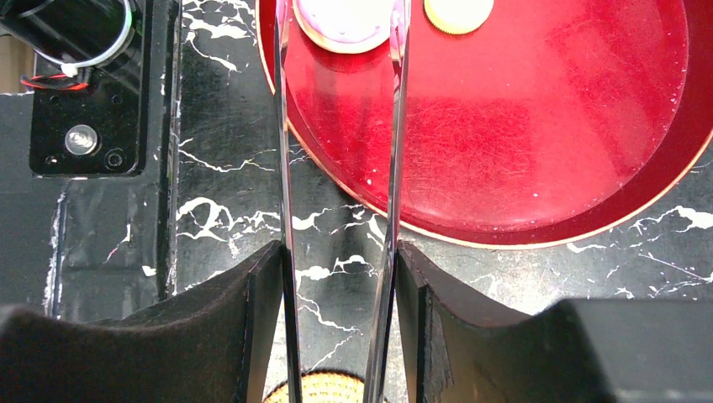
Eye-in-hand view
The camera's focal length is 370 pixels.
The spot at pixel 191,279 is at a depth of 22.9 centimeters.
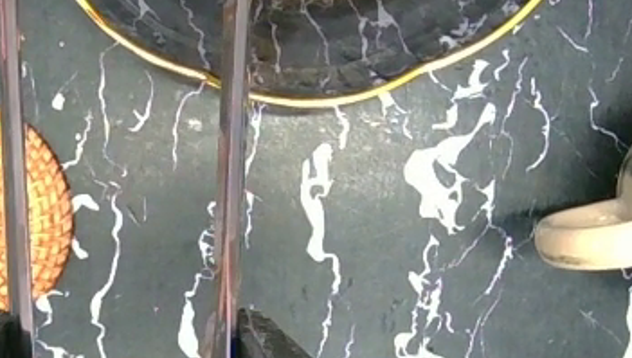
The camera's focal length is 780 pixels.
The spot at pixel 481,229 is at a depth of 36.9 centimeters.
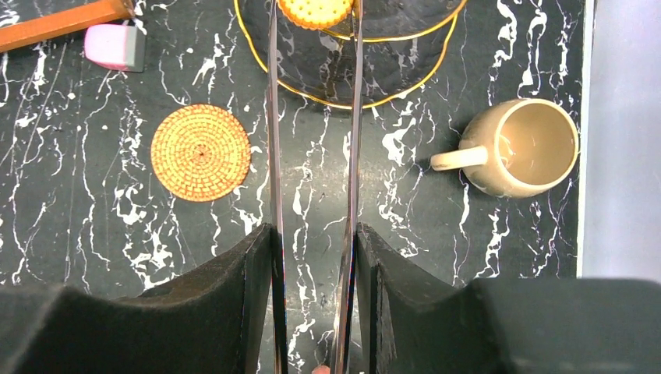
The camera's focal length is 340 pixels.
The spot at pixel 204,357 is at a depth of 6.5 centimeters.
